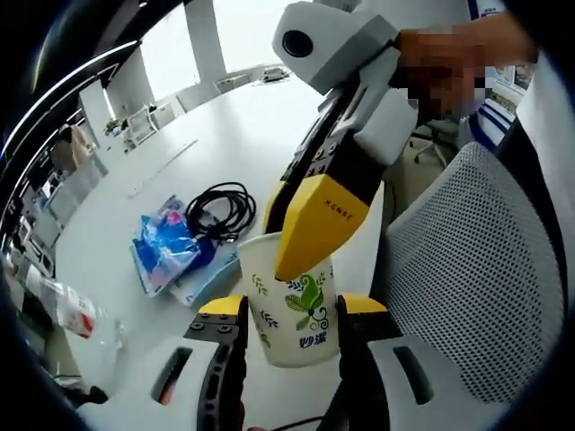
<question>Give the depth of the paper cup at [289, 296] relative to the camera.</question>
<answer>9.3 centimeters</answer>
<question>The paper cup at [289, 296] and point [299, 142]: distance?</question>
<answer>38.7 centimeters</answer>
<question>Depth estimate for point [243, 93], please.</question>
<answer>104.2 centimeters</answer>
